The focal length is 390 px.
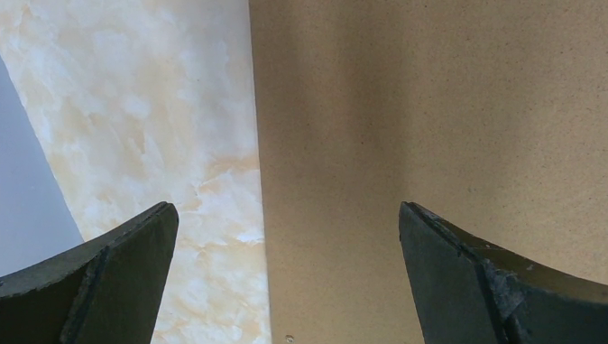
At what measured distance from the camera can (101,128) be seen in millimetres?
219

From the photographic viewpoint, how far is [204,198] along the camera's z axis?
0.215m

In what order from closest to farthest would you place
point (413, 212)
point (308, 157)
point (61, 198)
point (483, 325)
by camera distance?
point (483, 325) < point (413, 212) < point (308, 157) < point (61, 198)

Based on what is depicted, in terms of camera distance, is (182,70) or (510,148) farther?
(182,70)

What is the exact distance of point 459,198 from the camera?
16.8cm

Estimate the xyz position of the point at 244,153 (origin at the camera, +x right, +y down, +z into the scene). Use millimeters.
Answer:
(-30, -10, 195)

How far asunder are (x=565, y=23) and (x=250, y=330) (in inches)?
8.80

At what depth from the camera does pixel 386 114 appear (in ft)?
0.536

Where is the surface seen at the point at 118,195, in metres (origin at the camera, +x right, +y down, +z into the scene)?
(-0.115, 0.014, 0.237)

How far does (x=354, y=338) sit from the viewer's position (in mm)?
219

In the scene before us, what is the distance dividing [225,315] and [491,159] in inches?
7.11

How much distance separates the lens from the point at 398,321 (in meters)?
0.204

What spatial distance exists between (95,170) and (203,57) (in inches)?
4.38

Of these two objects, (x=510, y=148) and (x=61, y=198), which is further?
(x=61, y=198)

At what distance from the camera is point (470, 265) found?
0.299 ft

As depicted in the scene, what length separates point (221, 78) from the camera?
0.598ft

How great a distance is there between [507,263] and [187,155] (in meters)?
0.164

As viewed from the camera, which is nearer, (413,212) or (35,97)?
(413,212)

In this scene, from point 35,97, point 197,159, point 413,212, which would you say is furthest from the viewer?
point 35,97

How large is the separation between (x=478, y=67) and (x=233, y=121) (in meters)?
0.110

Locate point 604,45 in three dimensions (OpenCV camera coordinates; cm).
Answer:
(10.0, -4.2, 13.1)

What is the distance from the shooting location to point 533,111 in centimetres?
14.6

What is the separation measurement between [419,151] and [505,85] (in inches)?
1.58
